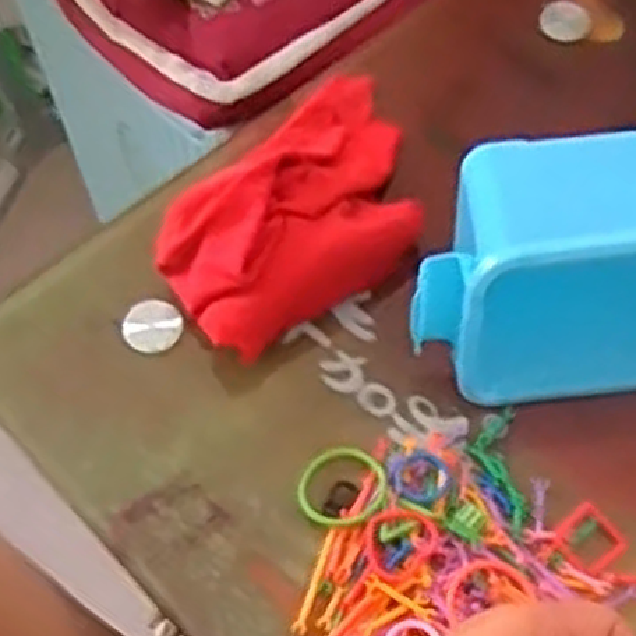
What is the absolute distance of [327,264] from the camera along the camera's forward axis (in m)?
0.607

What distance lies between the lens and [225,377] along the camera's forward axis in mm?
637

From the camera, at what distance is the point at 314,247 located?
0.600 m

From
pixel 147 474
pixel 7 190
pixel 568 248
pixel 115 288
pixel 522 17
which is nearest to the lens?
pixel 568 248

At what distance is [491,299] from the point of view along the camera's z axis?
0.520 meters

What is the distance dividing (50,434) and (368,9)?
15.09 inches

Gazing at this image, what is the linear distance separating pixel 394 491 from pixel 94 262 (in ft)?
0.770

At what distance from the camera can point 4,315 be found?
63.4cm

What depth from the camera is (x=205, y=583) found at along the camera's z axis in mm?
562

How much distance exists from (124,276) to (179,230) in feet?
0.202

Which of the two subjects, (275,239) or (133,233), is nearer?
(275,239)

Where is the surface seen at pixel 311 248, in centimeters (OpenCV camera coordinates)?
(-0.3, -3.8, 59.9)

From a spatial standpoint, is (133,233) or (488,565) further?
(133,233)

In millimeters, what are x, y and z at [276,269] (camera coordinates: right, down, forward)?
(-22, -26, 590)

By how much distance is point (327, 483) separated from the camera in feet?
1.877

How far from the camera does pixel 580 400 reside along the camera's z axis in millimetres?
602

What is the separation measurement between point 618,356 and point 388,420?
132 millimetres

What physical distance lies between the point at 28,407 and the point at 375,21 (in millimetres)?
368

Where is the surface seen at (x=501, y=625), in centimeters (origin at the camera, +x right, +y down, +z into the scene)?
(6.6, 11.0, 37.1)

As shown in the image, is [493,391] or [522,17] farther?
[522,17]

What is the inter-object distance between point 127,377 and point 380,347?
0.148 metres

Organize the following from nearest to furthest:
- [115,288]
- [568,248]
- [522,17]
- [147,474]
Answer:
[568,248], [147,474], [115,288], [522,17]

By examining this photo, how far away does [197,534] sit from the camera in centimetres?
56.7
